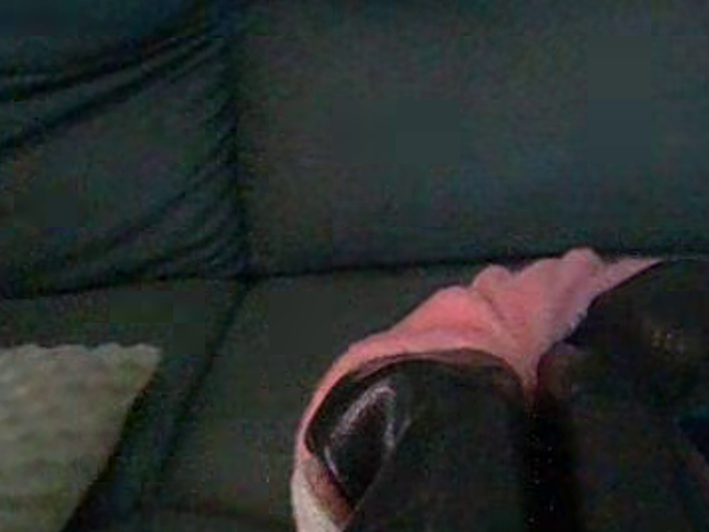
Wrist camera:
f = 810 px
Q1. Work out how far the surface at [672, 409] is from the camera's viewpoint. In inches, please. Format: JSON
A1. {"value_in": 3.5}

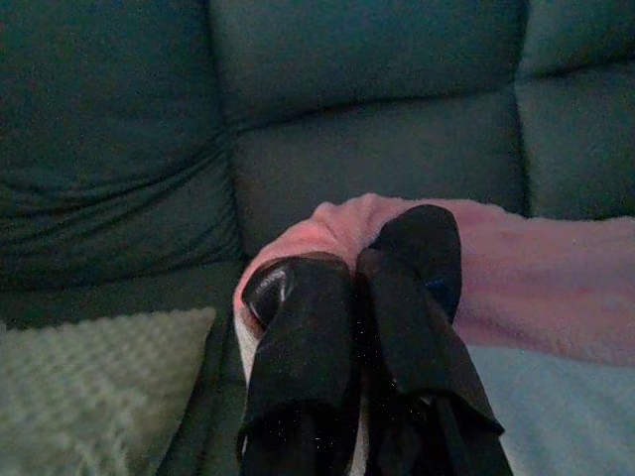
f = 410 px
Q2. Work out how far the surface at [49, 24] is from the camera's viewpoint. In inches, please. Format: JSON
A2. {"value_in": 22.5}

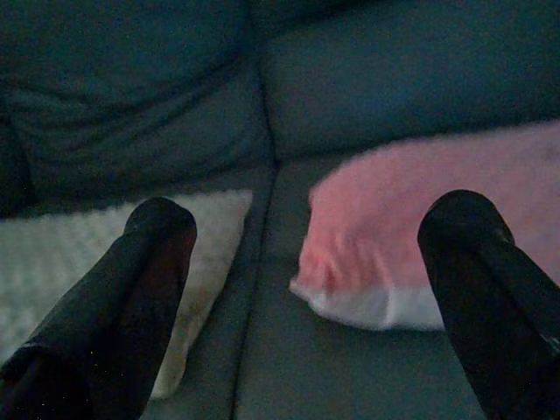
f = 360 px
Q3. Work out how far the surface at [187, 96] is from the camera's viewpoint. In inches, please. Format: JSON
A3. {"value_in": 23.6}

